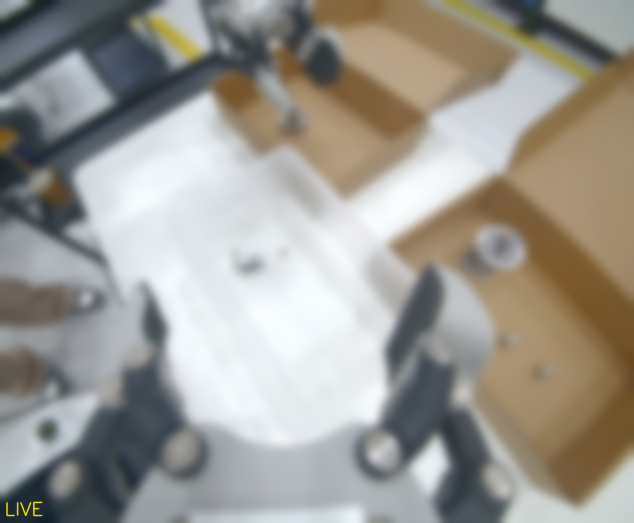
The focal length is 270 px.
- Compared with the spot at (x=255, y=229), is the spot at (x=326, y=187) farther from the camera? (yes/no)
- No.
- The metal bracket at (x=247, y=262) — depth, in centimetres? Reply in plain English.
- It's about 37.4cm away.
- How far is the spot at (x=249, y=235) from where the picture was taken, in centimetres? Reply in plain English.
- Approximately 40.7cm.
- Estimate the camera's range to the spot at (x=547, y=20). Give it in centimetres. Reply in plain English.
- It's about 124.9cm away.
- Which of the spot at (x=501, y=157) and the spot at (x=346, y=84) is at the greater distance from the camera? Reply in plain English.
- It would be the spot at (x=501, y=157).
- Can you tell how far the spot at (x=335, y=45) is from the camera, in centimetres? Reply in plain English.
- Depth: 26.9cm.
